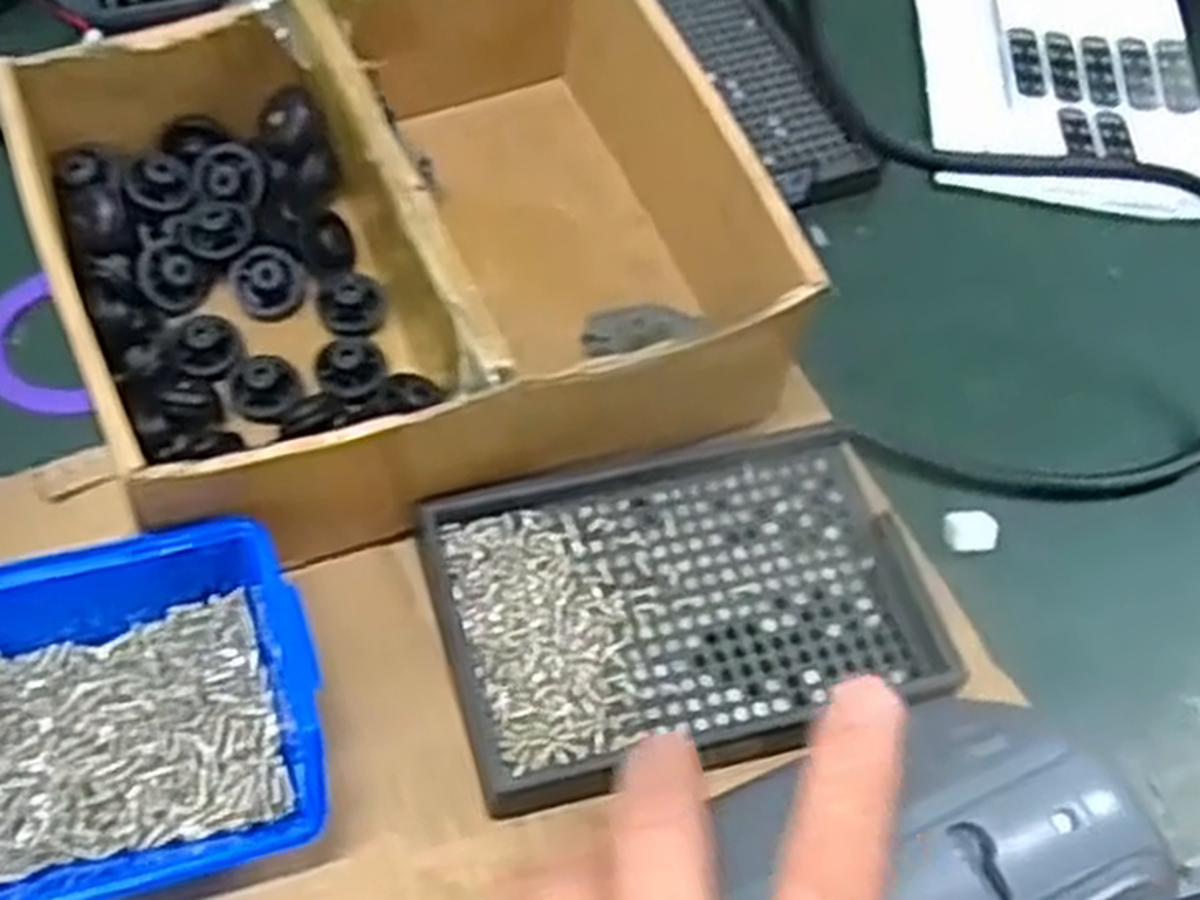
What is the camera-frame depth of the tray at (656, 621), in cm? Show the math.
Opposite edges: (449, 666), (910, 553)
True size across the view ≈ 13.8 cm
Apparent size = √((910 - 449)² + (666 - 553)²) = 475 px
Focal length ≈ 1300 px
Distance = focal length × true size / apparent size = 1300 × 13.8 / 475 = 37.8 cm
